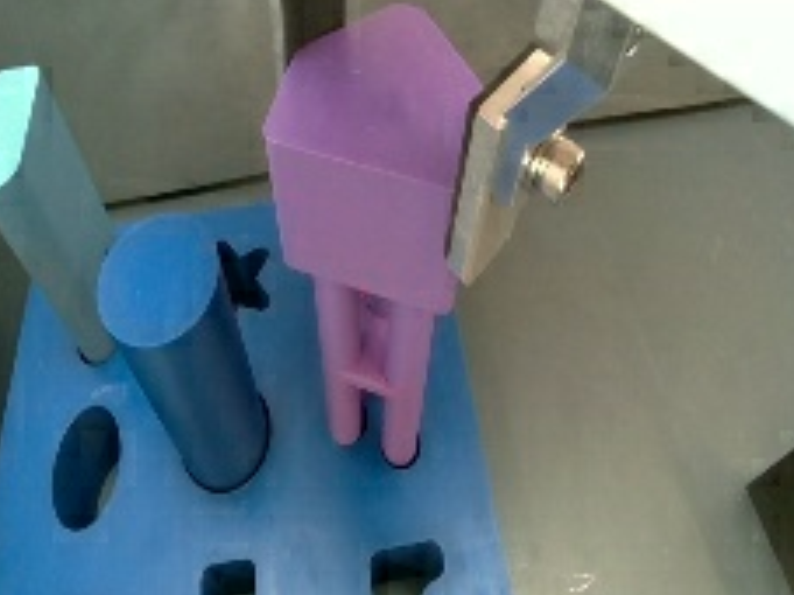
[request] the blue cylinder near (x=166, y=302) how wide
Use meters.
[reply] about 0.036 meters
